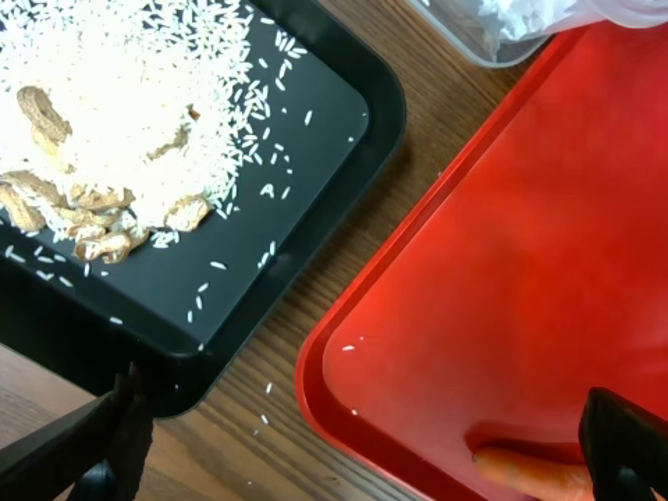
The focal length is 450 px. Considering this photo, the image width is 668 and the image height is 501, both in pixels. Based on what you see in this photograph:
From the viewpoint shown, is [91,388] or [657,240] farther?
[657,240]

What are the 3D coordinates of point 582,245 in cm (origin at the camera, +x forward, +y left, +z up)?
(23.3, -13.4, 0.3)

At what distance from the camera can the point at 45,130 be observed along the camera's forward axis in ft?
0.658

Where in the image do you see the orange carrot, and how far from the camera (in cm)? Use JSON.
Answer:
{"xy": [532, 478], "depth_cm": 25.4}

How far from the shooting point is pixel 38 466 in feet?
0.225

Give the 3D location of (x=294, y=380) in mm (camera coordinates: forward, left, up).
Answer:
(250, 21, -71)

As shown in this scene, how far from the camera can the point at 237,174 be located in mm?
217

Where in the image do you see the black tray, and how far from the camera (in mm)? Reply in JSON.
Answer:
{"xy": [338, 155], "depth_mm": 217}

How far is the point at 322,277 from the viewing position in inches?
9.25

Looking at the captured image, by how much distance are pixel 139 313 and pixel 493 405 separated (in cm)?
20.1

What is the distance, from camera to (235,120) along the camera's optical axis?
210mm

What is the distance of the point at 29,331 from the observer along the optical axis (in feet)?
0.690

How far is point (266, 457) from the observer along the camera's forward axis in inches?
10.33

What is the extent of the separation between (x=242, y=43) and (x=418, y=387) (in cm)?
19.7

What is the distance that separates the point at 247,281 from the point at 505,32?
6.53 inches

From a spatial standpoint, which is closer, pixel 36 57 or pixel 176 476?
pixel 36 57

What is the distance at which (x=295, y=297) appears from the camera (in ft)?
0.779

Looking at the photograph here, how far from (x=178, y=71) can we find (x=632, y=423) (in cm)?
20.6

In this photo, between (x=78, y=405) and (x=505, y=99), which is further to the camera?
(x=78, y=405)
